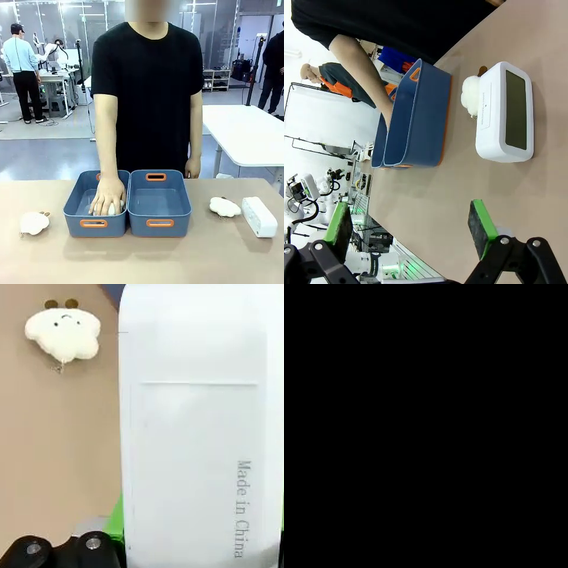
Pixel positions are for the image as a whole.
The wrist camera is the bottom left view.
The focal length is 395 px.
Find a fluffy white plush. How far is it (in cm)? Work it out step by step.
Pixel: (61, 330)
Opposite edges: (42, 310), (95, 356)
Size in the image = √((95 - 42)² + (356 - 310)²) = 70 px
Physical size ≈ 9.4 cm
Distance = focal length × physical size / size in the image = 395 × 9.4 / 70 = 53.0 cm
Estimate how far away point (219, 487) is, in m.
0.101
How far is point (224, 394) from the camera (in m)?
0.099
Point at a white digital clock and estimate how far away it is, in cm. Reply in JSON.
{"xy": [203, 430], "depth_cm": 10.0}
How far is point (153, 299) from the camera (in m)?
0.103
